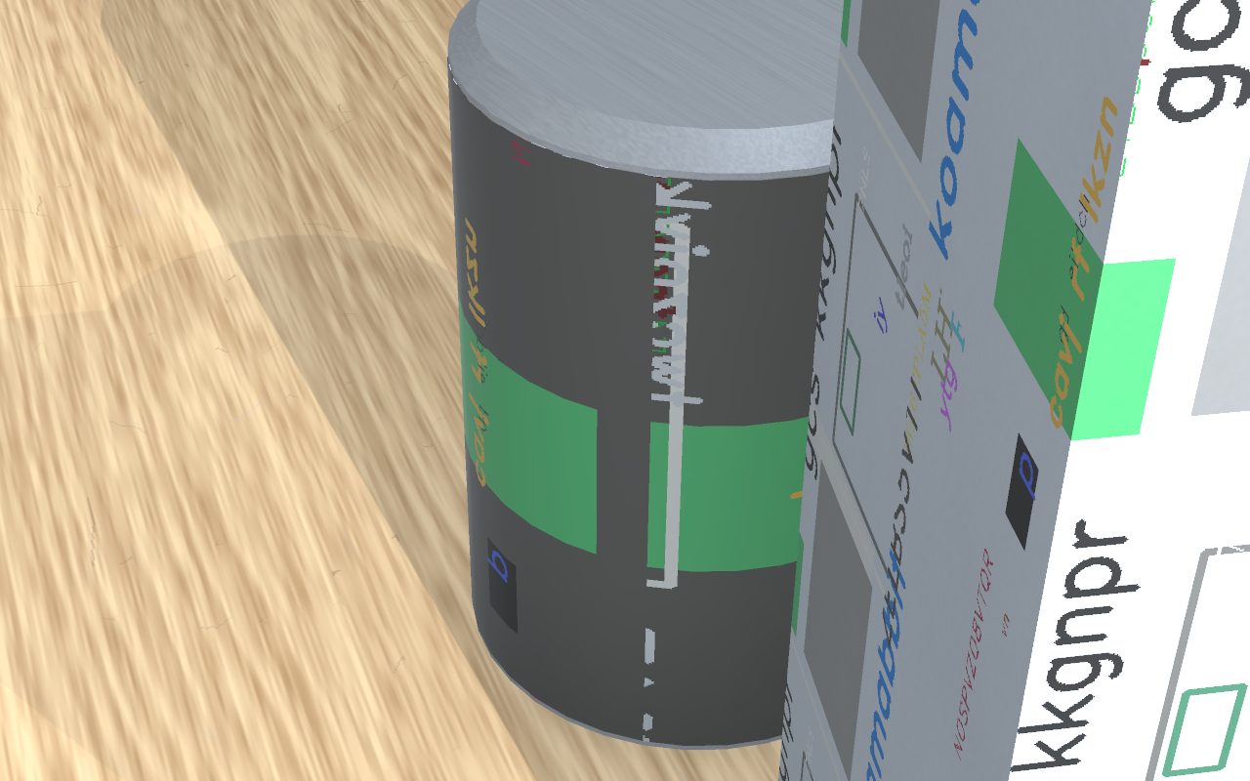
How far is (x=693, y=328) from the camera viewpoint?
256mm

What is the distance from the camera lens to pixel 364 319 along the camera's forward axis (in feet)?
1.33

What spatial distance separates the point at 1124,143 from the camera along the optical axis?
12.9 cm

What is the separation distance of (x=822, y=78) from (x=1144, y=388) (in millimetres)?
120

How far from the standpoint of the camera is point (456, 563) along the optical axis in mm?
343

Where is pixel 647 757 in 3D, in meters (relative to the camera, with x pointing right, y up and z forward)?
(0.004, -0.057, 0.307)

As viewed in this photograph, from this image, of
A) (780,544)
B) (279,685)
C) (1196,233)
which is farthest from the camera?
(279,685)

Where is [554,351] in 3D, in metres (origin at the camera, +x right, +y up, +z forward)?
(-0.010, 0.005, 0.267)

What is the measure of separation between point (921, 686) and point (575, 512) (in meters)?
0.10

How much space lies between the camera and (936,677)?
0.18m

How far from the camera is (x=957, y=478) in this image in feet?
0.56

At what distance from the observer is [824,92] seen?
252 mm

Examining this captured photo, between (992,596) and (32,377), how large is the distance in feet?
0.88

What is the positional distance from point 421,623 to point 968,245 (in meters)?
0.19

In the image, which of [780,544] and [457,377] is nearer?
[780,544]

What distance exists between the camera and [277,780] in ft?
0.99

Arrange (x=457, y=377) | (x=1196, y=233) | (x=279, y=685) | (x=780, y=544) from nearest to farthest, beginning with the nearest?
(x=1196, y=233)
(x=780, y=544)
(x=279, y=685)
(x=457, y=377)

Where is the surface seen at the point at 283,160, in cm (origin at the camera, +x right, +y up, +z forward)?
(-8.0, 5.4, 45.7)

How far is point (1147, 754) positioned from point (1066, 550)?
0.03 m

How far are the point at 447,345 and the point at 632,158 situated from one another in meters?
0.16

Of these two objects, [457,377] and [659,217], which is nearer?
[659,217]

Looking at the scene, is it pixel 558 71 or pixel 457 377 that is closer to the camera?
pixel 558 71

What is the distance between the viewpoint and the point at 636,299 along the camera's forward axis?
0.837ft
